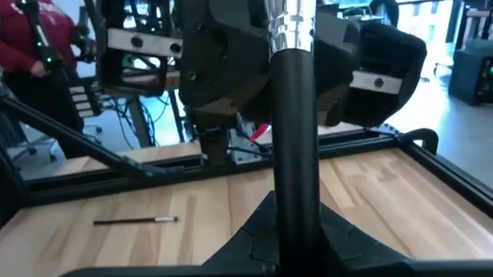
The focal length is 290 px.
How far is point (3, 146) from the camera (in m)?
0.47
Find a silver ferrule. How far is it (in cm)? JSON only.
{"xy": [290, 13], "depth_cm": 7.7}
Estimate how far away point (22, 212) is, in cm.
50.4
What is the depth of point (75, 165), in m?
0.63
